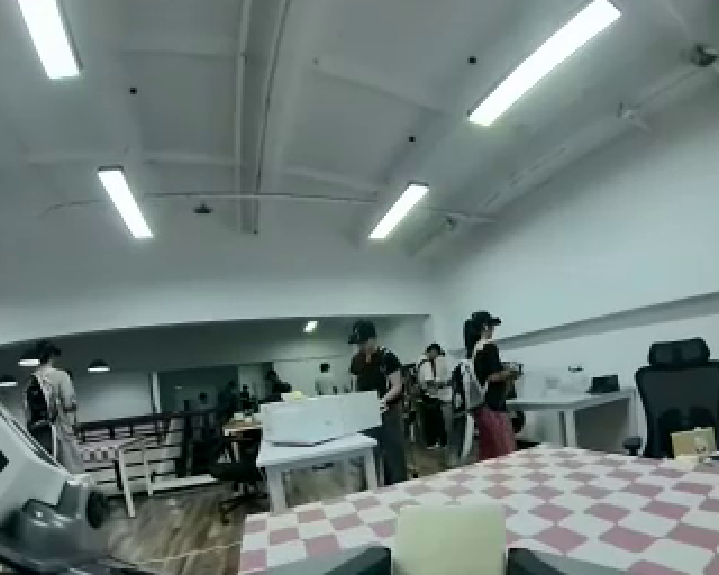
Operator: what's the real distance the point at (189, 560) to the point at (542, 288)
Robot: around 4.11 m
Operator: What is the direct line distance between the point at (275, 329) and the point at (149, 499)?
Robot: around 3.27 m
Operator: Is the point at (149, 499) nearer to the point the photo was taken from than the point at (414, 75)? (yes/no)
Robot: no
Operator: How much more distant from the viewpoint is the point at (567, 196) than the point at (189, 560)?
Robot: around 1.32 m
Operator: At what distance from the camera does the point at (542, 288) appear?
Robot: around 3.45 m
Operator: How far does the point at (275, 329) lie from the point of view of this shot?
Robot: around 6.04 m
